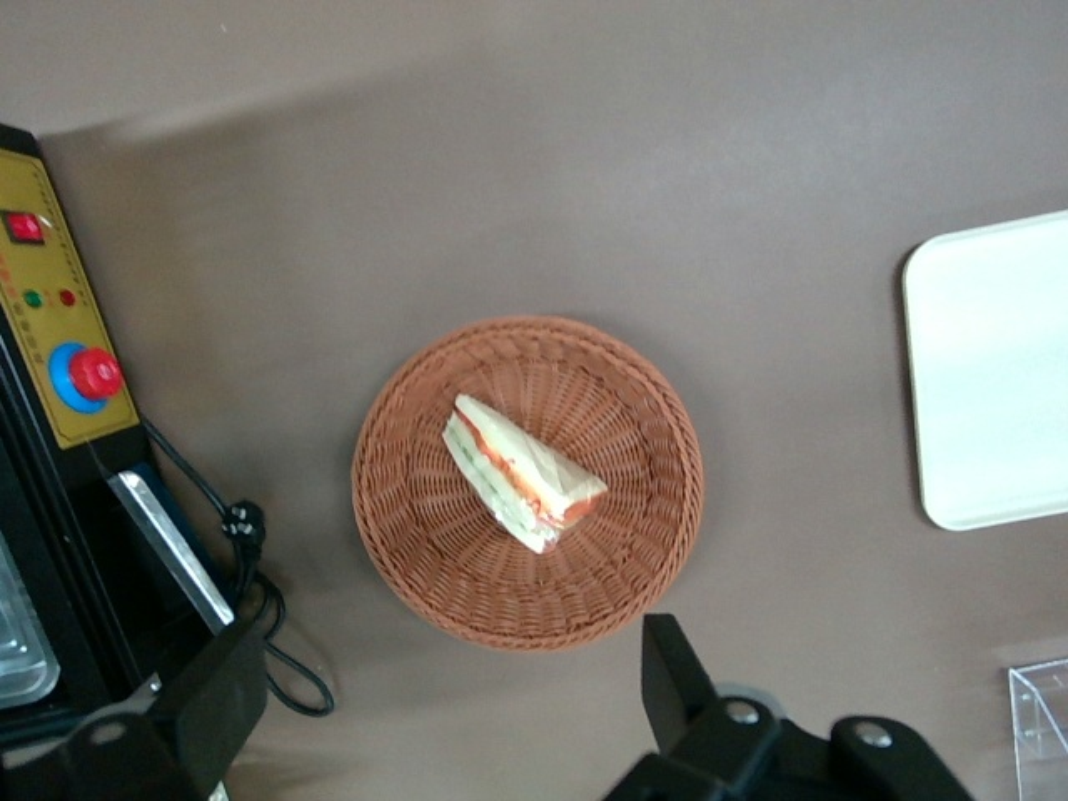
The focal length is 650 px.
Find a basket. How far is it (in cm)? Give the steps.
Position in the image: (419, 551)
Opposite edges: (352, 483), (706, 483)
Size in the image = 706 − 352 = 354 px
Physical size ≈ 29.7 cm
Depth = focal length × physical size / size in the image = 650 × 29.7 / 354 = 54.5 cm
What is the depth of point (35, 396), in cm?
47.0
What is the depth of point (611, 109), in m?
0.536
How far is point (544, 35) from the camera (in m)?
0.526
